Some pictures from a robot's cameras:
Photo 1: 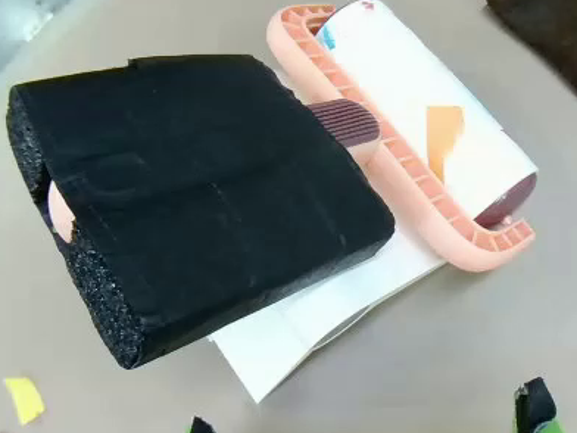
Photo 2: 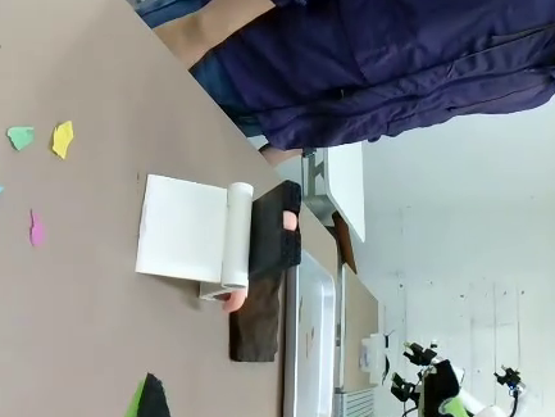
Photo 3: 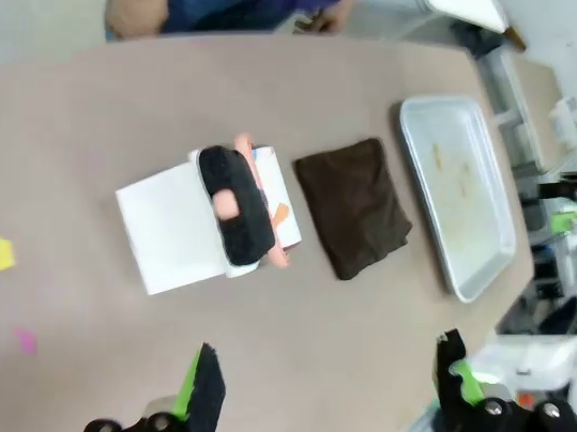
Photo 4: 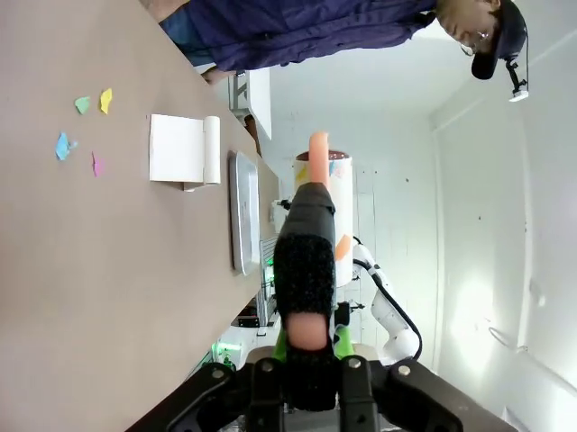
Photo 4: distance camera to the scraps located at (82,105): 0.285 m.
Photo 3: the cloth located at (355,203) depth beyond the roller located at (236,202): 0.255 m.
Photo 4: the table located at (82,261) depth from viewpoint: 0.291 m.
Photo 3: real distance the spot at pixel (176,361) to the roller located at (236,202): 0.194 m.
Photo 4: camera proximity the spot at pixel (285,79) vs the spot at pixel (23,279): The spot at pixel (23,279).
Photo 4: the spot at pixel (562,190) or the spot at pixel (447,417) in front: The spot at pixel (447,417).
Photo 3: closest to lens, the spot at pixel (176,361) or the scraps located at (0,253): The scraps located at (0,253).
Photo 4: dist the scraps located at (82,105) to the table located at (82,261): 0.166 m.
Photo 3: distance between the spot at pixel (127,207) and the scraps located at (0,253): 0.129 m.
